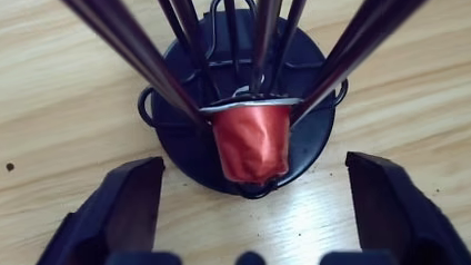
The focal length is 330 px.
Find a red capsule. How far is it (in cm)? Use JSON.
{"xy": [253, 140], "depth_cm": 10.3}
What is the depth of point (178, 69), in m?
0.189
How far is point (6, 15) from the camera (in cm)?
20.0
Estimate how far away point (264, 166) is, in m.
0.105
